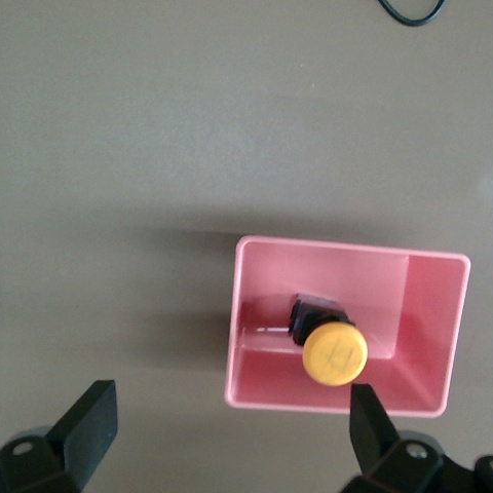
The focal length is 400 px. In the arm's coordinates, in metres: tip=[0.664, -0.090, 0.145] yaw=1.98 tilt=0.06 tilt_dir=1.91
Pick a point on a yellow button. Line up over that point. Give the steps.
Yellow button: pixel (335, 353)
Spot straight below the gripper: (237, 331)
Error right in the image: about 0.058 m
Error up in the image: about -0.012 m
Image right, in the arm's axes = (cos(yaw), sin(yaw)) = (cos(1.98), sin(1.98)) = (-0.398, 0.917)
Image up, in the arm's axes = (-sin(yaw), cos(yaw)) = (-0.917, -0.398)
Move = error right * image right + error up * image up = 0.058 * (-0.398, 0.917) + (-0.012) * (-0.917, -0.398) = (-0.012, 0.058) m
New position = tip + move = (0.664, -0.090) + (-0.012, 0.058) = (0.652, -0.032) m
Length of the move = sqrt((-0.012)^2 + 0.058^2) = 0.059 m
Lined up already (within 0.02 m)? 0.059 >= 0.02, so no
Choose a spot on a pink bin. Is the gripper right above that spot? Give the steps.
Pink bin: pixel (401, 295)
Spot straight below the gripper: (237, 331)
Error right in the image: about 0.131 m
Error up in the image: about 0.002 m
Image right, in the arm's axes = (cos(yaw), sin(yaw)) = (cos(1.98), sin(1.98)) = (-0.398, 0.917)
Image up, in the arm's axes = (-sin(yaw), cos(yaw)) = (-0.917, -0.398)
Move = error right * image right + error up * image up = 0.131 * (-0.398, 0.917) + 0.002 * (-0.917, -0.398) = (-0.054, 0.119) m
New position = tip + move = (0.664, -0.090) + (-0.054, 0.119) = (0.610, 0.029) m
Length of the move = sqrt((-0.054)^2 + 0.119^2) = 0.131 m
Lined up (within 0.02 m)? 0.131 >= 0.02, so no
